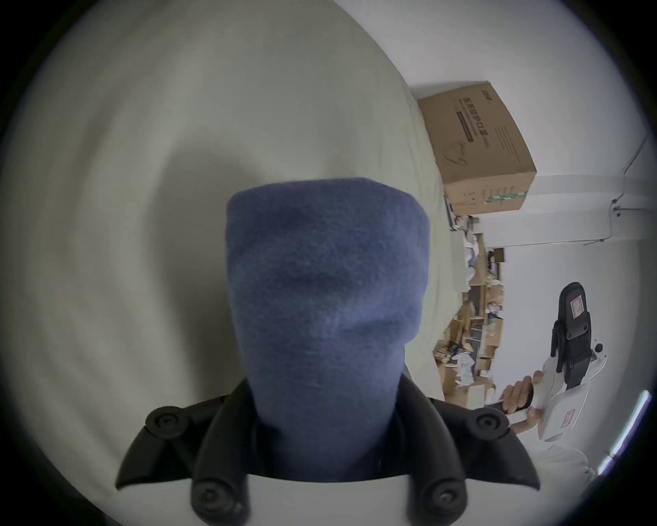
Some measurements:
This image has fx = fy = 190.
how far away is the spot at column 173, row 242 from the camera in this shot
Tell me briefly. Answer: The spot at column 173, row 242 is at a depth of 7.1 cm.
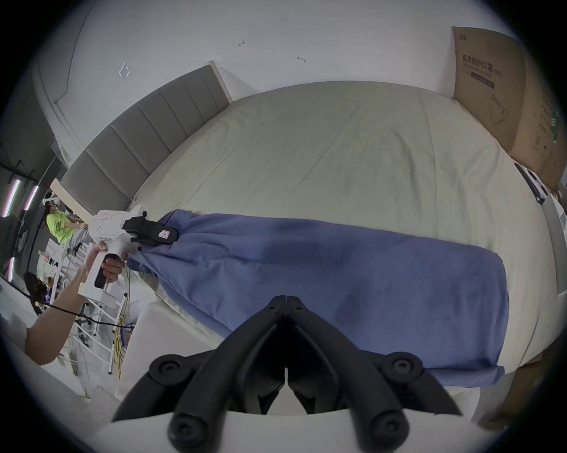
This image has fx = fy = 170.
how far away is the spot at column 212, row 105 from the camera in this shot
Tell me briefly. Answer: The spot at column 212, row 105 is at a depth of 85.7 cm.
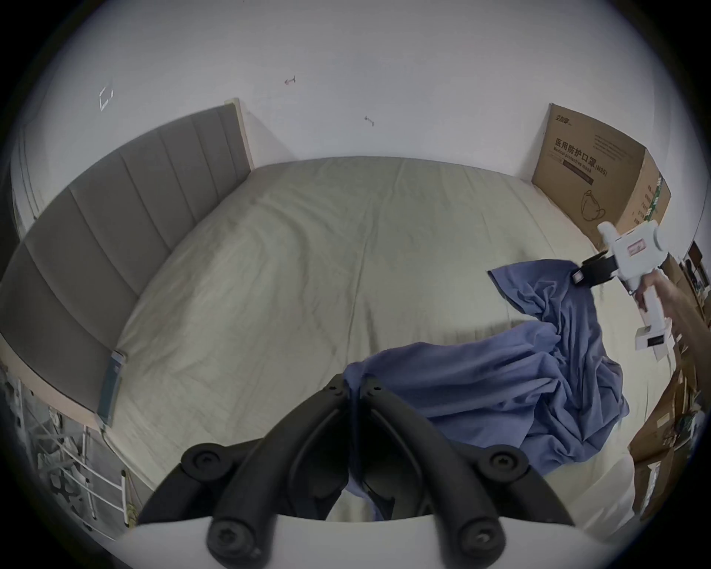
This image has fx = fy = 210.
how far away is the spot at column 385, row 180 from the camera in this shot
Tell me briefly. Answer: The spot at column 385, row 180 is at a depth of 63.1 cm.
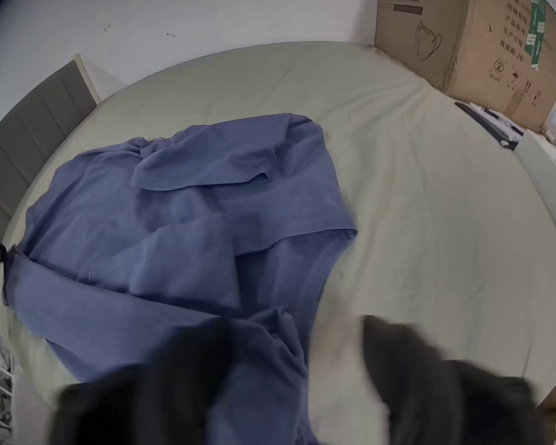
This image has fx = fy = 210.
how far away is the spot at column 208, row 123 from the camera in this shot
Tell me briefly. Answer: The spot at column 208, row 123 is at a depth of 27.5 cm.
